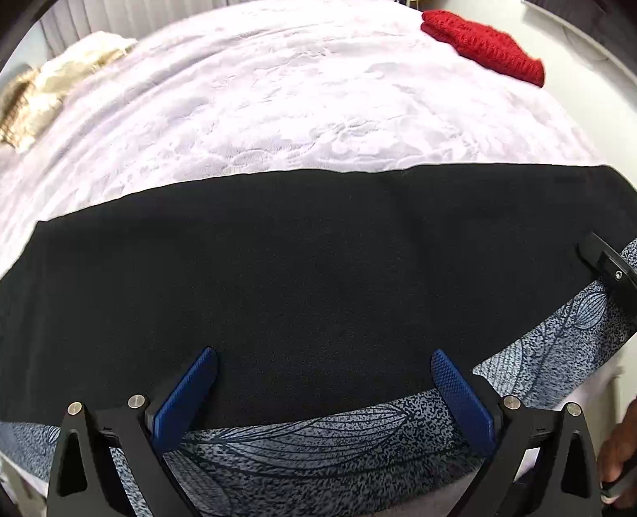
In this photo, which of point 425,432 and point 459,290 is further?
point 459,290

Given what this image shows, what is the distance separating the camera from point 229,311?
117 mm

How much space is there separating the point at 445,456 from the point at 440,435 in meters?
0.013

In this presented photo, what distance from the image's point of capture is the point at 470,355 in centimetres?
11.4

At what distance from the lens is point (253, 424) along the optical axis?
10.1 cm

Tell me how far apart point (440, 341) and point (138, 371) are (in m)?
0.165

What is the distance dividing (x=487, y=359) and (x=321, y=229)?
0.119 metres

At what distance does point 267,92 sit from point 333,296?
19.8 centimetres

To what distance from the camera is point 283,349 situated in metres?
0.112

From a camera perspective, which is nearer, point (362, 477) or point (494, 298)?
point (362, 477)

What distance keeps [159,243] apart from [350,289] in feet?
0.380

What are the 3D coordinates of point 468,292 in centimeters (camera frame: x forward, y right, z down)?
(12.6, 8.4, 1.8)

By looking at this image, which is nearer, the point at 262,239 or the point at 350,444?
the point at 350,444

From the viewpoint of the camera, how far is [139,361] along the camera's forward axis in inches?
4.26

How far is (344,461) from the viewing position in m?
0.091

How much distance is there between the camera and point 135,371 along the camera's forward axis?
10.7cm

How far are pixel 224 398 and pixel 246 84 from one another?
0.876 feet

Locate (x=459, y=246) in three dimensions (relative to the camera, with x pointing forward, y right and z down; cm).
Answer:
(13.2, 8.1, -0.8)

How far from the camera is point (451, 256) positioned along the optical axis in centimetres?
13.0

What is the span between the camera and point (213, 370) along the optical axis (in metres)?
0.103

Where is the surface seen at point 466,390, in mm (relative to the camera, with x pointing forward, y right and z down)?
(77, 57, 50)
